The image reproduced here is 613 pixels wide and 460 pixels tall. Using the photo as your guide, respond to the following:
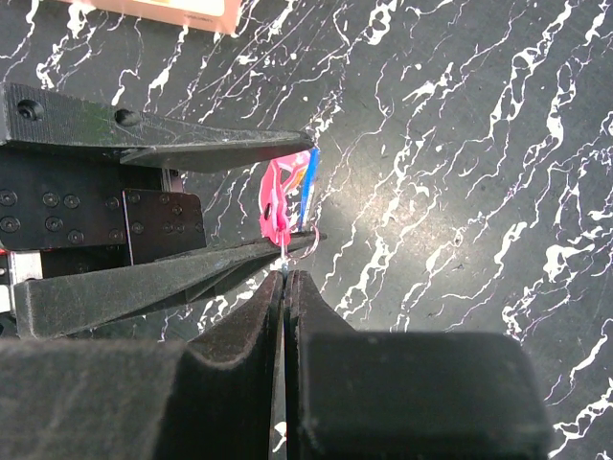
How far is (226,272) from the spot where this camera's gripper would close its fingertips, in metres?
0.05

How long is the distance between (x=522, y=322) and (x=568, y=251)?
9.0cm

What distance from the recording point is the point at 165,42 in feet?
1.41

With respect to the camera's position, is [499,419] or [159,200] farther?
[159,200]

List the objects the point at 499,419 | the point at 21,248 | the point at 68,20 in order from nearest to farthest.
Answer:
the point at 499,419 < the point at 21,248 < the point at 68,20

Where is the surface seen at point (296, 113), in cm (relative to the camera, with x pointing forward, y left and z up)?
(41.9, 1.2, 13.3)

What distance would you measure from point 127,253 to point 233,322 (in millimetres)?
106

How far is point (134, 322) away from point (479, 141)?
446 mm

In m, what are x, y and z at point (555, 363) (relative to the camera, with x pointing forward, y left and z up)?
(0.409, -0.272, -0.143)

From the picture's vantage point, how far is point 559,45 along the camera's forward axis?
38.9 cm

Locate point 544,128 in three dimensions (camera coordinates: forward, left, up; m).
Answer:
(0.396, -0.252, 0.111)

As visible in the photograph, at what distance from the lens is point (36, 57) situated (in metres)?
0.44

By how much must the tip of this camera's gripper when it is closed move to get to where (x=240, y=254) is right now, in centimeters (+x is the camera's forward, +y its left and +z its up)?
(1.3, 2.0, 0.8)

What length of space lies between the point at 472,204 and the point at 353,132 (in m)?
0.15

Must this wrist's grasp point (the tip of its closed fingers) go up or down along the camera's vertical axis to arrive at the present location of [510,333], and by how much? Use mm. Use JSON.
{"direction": "down", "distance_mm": 93}

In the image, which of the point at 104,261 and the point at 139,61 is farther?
the point at 139,61

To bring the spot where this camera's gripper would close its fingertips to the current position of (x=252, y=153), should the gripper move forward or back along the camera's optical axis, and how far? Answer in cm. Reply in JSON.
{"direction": "forward", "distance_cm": 2.8}

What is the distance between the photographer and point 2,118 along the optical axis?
0.425 ft

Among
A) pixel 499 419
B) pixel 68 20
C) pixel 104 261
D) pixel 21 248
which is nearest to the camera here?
pixel 499 419

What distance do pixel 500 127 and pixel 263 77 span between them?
26.3 cm

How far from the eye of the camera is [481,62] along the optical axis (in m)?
0.40

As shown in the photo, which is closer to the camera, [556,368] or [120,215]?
[120,215]

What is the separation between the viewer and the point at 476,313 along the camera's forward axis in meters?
0.41

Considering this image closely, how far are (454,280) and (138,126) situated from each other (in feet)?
1.18

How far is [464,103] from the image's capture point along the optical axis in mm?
402

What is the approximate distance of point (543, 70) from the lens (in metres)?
0.39

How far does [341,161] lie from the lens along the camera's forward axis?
1.370 feet
